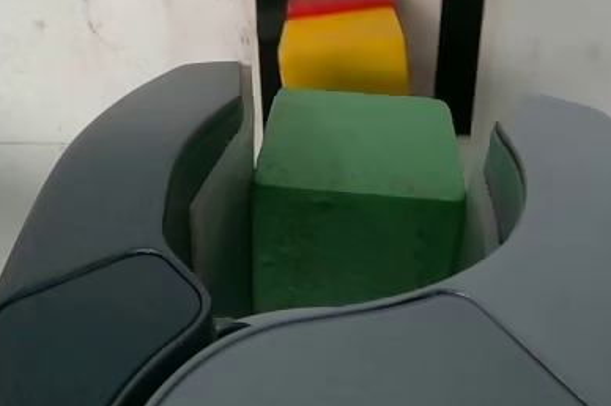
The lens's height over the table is 27 cm.
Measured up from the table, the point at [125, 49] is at 0 cm.
